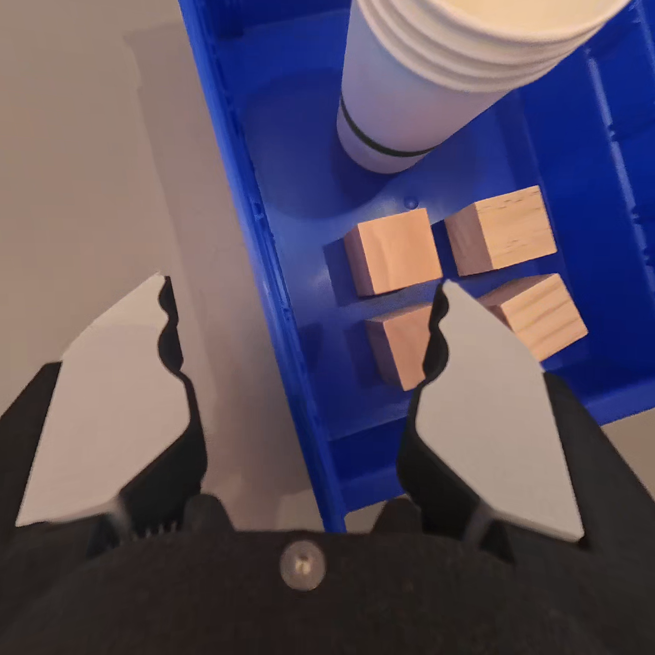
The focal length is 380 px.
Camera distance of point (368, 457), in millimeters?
212 mm.
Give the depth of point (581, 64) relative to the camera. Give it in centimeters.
20.7 cm.
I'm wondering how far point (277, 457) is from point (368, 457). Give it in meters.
0.059 m.
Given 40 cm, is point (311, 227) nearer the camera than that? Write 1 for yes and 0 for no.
1
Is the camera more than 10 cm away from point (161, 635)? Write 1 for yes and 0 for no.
0
